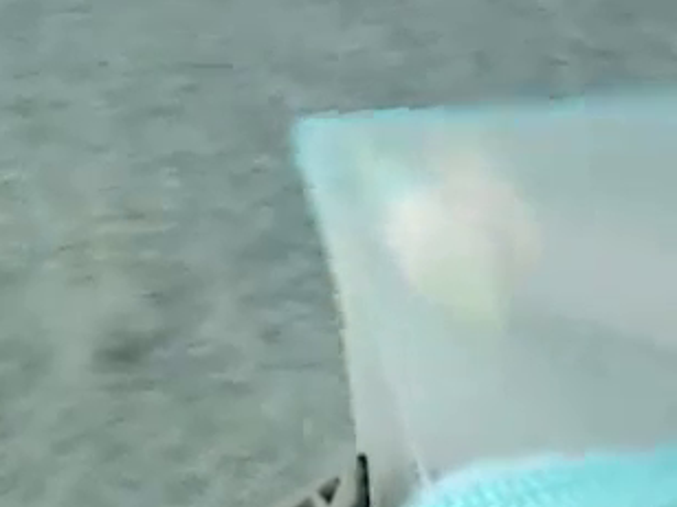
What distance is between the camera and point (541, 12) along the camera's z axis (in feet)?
1.015

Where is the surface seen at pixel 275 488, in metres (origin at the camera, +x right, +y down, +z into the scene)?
(-0.014, 0.052, 0.221)

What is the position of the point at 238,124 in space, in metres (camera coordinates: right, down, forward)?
(-0.028, -0.037, 0.294)

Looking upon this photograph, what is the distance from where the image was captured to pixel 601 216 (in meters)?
0.230

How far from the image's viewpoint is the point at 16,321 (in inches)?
10.21

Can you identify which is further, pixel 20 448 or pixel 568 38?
pixel 568 38

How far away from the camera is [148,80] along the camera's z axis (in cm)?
31.0

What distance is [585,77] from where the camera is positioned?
0.289 meters

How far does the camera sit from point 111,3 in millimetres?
335

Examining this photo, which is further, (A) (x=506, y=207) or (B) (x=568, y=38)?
(B) (x=568, y=38)

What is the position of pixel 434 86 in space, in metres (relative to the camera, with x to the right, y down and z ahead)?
(0.028, -0.049, 0.295)

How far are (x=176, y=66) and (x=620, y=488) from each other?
239 millimetres

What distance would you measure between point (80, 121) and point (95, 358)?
83 mm

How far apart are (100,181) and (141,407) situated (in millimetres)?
75

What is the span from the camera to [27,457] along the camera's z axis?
0.235 metres

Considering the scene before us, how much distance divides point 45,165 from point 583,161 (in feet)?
0.487

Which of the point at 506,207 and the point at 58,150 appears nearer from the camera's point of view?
the point at 506,207

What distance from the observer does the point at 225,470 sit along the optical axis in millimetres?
226

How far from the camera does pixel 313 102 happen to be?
29.6 centimetres

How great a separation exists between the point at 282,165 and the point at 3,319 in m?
0.081

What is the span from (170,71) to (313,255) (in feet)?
0.283
